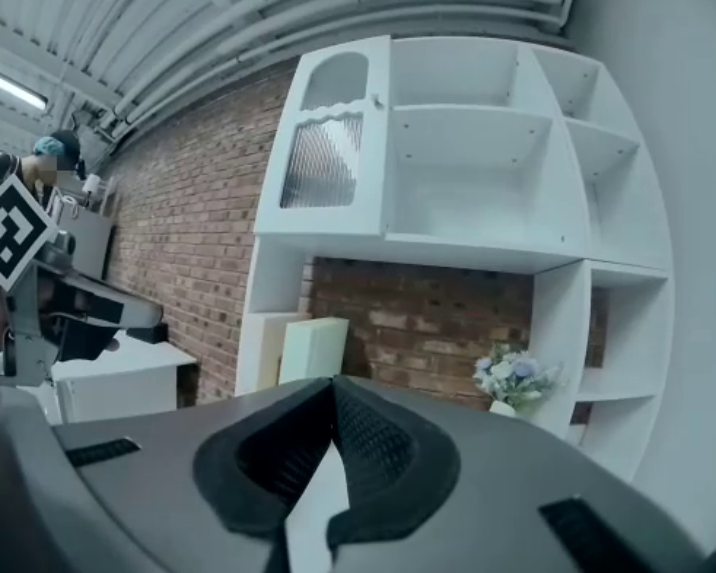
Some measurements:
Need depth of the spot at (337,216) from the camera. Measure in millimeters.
418mm.
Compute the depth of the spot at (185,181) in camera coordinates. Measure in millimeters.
1032mm.
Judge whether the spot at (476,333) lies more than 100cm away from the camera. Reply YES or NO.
NO.
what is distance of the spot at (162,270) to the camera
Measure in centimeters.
101.3cm.
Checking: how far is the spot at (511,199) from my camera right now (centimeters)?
57.0cm.
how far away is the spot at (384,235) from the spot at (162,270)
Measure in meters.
1.339m.
